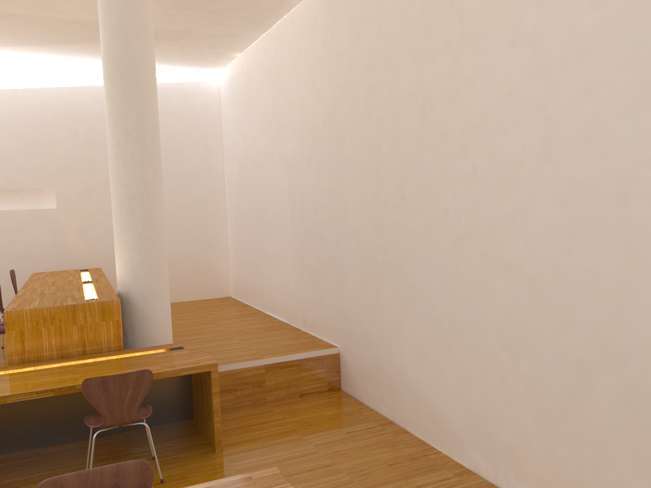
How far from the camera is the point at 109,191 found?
24.7ft

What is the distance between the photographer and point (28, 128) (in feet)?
23.4

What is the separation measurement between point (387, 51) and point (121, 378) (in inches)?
107

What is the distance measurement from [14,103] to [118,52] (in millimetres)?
3362

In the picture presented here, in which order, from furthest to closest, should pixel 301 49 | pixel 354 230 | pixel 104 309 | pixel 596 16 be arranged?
pixel 301 49
pixel 354 230
pixel 104 309
pixel 596 16

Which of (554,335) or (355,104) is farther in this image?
(355,104)

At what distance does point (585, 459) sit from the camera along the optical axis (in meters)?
2.57

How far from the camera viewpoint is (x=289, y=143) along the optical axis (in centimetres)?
571

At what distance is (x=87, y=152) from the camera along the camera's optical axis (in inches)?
292

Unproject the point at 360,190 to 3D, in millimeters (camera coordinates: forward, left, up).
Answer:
(4382, -274, 413)

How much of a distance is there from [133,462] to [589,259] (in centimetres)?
204

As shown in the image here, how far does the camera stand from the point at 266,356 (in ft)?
15.5

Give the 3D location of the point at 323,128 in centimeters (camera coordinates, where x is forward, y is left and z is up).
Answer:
(493, 1, 101)

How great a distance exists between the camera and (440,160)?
3.42m

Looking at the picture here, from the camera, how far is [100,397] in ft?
10.5

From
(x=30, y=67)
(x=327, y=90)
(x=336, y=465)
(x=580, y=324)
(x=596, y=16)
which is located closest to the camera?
(x=596, y=16)

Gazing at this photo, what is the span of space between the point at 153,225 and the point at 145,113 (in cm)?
92

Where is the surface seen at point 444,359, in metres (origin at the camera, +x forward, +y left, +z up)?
(3.52, -0.74, -0.72)

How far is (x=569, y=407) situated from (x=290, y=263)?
12.0 feet

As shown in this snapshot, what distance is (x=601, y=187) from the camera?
240 cm

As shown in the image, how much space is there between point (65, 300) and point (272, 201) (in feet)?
8.62

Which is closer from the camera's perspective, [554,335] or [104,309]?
[554,335]
